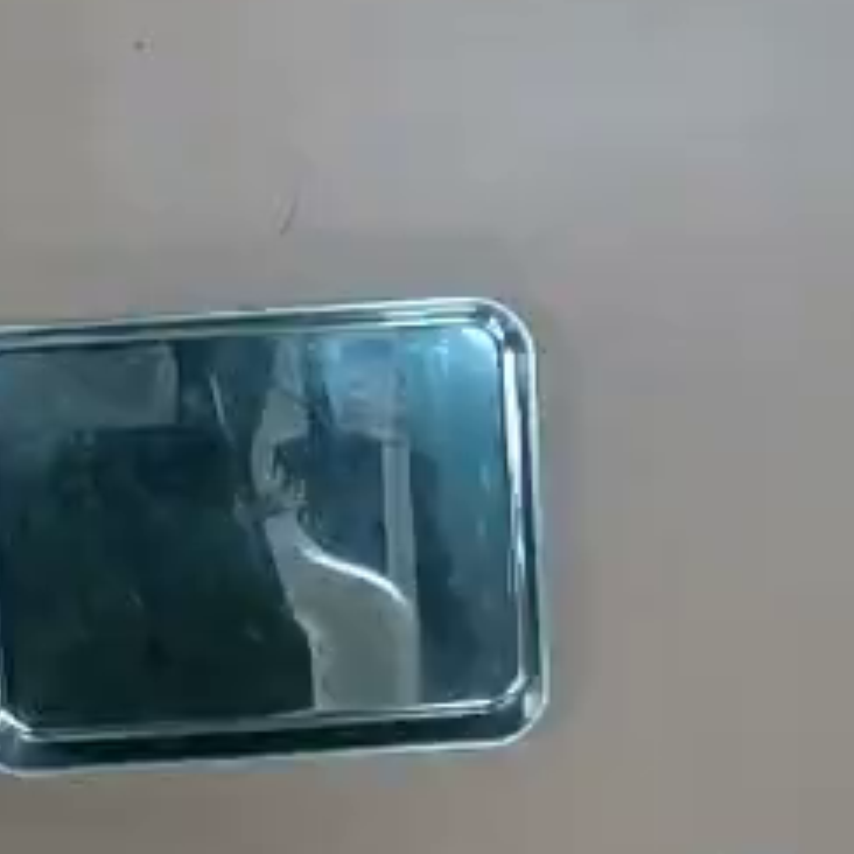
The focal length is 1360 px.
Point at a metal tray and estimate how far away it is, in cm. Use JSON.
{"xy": [246, 533], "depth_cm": 61.5}
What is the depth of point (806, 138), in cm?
60.5
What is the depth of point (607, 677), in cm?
63.3
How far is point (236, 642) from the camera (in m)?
0.621
